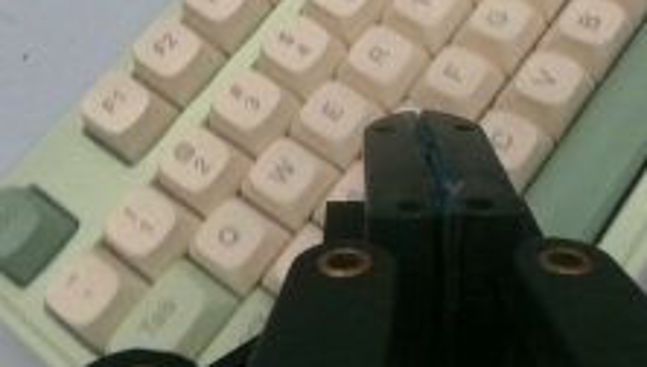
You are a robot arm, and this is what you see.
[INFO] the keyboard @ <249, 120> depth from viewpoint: 6.0 inches
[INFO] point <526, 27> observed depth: 5.9 inches
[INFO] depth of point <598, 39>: 5.6 inches
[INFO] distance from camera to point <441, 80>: 5.8 inches
